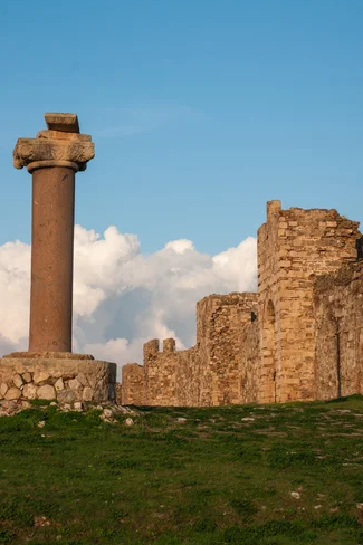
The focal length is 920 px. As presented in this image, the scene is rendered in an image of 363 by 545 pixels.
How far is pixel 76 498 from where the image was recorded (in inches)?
428

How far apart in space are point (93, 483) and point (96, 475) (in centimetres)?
37

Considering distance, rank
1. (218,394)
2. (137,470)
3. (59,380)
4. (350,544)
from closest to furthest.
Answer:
(350,544)
(137,470)
(59,380)
(218,394)

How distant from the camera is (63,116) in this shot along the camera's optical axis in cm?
1602

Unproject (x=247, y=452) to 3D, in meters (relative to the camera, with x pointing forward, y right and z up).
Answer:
(13.31, 0.95, -2.61)

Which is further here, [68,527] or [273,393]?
[273,393]

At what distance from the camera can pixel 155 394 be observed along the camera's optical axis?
44190 millimetres

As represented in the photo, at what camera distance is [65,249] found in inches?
621

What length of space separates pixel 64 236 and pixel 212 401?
66.1ft

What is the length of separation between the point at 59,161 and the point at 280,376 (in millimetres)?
12684

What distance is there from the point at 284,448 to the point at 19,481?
4.24 metres

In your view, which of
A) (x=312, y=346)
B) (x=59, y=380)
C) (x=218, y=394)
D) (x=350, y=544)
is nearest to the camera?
(x=350, y=544)

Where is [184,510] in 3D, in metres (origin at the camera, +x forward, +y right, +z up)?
(10.78, 0.04, -2.79)

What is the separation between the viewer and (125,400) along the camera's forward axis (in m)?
48.9

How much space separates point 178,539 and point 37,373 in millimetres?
5563

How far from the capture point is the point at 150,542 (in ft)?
33.1

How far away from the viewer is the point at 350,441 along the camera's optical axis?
14495 mm

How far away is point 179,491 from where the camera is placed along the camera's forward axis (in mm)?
11248

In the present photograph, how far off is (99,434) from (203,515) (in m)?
3.50

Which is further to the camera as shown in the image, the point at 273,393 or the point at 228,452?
the point at 273,393

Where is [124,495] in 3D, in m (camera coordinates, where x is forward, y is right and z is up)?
(11.03, -0.68, -2.67)

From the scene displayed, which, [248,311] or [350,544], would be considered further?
[248,311]

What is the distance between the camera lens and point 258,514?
10.9 m
